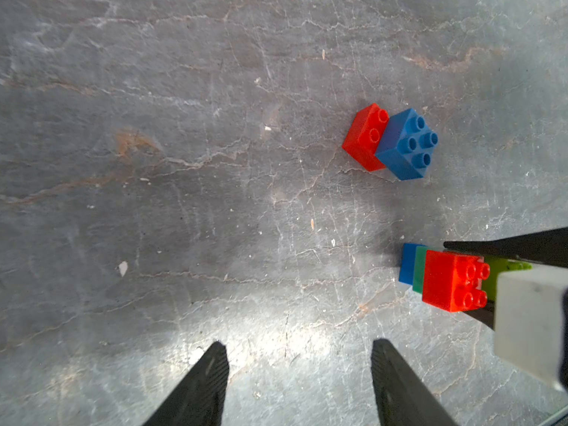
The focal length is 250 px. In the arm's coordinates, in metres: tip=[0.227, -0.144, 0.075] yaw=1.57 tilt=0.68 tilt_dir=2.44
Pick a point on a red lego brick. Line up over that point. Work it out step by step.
Red lego brick: pixel (456, 273)
Where the gripper would land: (247, 308)
Gap right in the picture ≈ 0.109 m
Gap up in the picture ≈ 0.019 m
Picture right, in the arm's axes = (cos(yaw), sin(yaw)) = (cos(1.57), sin(1.57)) = (0.001, 1.000)
Picture up, in the arm's axes = (-sin(yaw), cos(yaw)) = (-1.000, 0.001)
Move = gap right × picture right + gap up × picture up = 0.109 × (0.001, 1.000) + 0.019 × (-1.000, 0.001) = (-0.019, 0.109) m
Target = tip + move = (0.227, -0.144) + (-0.019, 0.109) = (0.208, -0.035) m
Length of the move = √((-0.019)² + 0.109²) = 0.111 m
Already lined up (within 0.02 m)? 0.111 ≥ 0.02, so no
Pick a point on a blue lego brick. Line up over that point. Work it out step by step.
Blue lego brick: pixel (408, 142)
Where the gripper would land: (247, 308)
Gap right in the picture ≈ 0.091 m
Gap up in the picture ≈ 0.095 m
Picture right, in the arm's axes = (cos(yaw), sin(yaw)) = (cos(1.57), sin(1.57)) = (0.001, 1.000)
Picture up, in the arm's axes = (-sin(yaw), cos(yaw)) = (-1.000, 0.001)
Move = gap right × picture right + gap up × picture up = 0.091 × (0.001, 1.000) + 0.095 × (-1.000, 0.001) = (-0.095, 0.091) m
Target = tip + move = (0.227, -0.144) + (-0.095, 0.091) = (0.132, -0.053) m
Length of the move = √((-0.095)² + 0.091²) = 0.132 m
Already lined up (within 0.02 m)? 0.132 ≥ 0.02, so no
